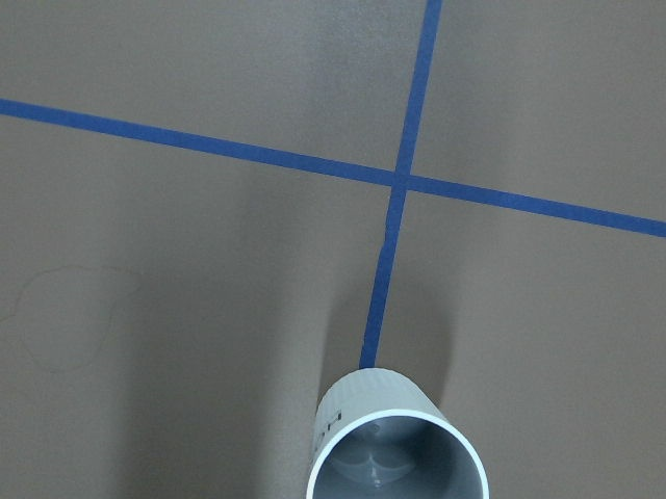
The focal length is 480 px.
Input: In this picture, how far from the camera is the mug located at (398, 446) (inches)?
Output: 11.9
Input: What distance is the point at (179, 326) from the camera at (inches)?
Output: 12.2
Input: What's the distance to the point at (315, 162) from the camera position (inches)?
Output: 12.2
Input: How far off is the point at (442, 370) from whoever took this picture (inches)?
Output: 12.3
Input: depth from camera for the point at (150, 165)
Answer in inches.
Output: 12.2
